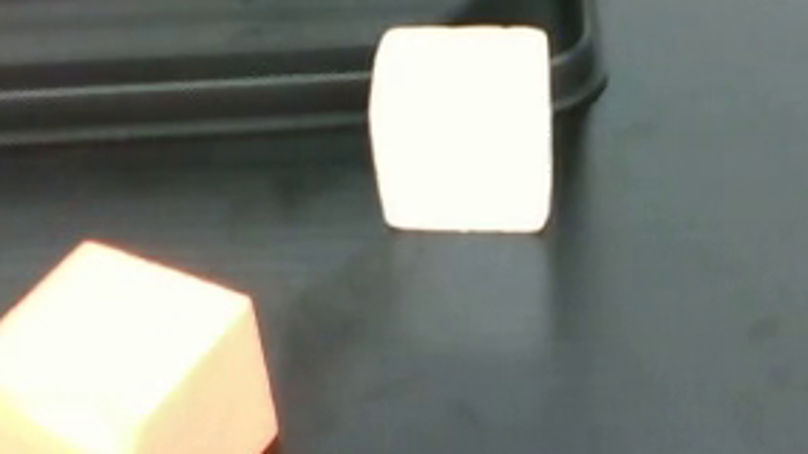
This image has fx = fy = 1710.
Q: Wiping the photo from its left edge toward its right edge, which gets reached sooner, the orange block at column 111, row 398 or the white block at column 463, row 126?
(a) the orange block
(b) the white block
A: a
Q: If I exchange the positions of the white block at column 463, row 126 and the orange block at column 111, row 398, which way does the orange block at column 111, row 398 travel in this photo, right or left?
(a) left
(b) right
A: b
